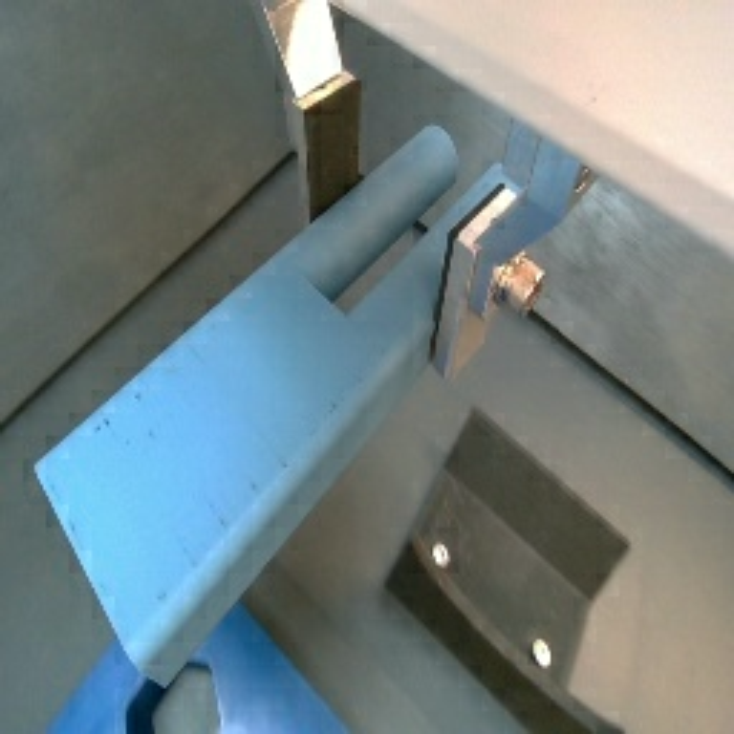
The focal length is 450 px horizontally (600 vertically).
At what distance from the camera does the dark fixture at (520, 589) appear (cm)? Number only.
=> 29.7
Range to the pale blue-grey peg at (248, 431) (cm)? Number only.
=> 11.5
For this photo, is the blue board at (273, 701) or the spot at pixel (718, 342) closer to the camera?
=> blue board at (273, 701)
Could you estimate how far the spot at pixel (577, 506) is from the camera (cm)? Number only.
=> 29.5
